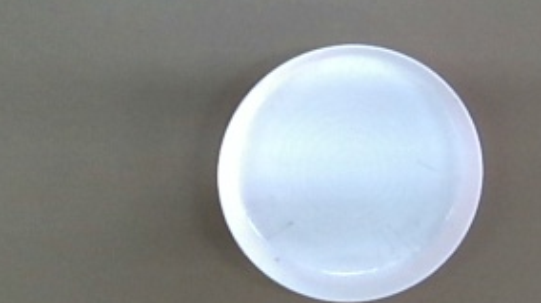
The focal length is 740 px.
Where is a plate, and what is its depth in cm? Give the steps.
Pixel: (351, 147)
Edge pixels: (258, 265), (443, 81)
Size in the image = √((443 - 258)² + (265 - 81)²) = 261 px
True size ≈ 18.5 cm
Distance = focal length × true size / size in the image = 740 × 18.5 / 261 = 52.5 cm
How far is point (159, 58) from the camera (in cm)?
51.0
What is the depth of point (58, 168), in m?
0.518
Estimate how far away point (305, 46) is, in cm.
51.5
